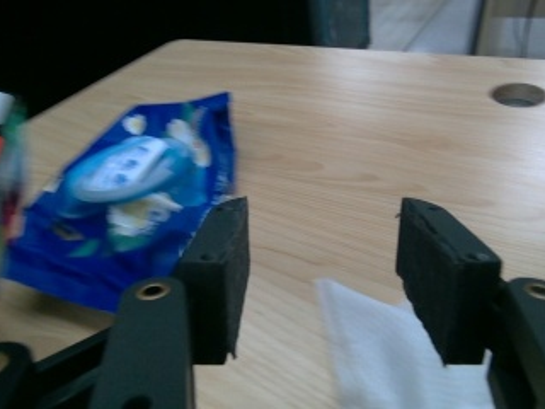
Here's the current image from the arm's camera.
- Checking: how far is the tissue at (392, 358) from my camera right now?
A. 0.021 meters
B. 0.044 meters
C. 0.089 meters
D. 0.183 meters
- D. 0.183 meters
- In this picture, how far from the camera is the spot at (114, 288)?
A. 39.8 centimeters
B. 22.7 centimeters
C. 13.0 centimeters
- B. 22.7 centimeters
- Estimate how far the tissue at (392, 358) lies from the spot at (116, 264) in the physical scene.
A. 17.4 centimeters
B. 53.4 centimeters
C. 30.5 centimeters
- A. 17.4 centimeters
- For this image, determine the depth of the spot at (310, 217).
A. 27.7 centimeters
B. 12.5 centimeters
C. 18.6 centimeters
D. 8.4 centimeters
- A. 27.7 centimeters
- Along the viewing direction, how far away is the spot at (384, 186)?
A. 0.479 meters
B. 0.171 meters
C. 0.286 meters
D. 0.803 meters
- C. 0.286 meters
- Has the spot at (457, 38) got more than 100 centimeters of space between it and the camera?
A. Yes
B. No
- A. Yes
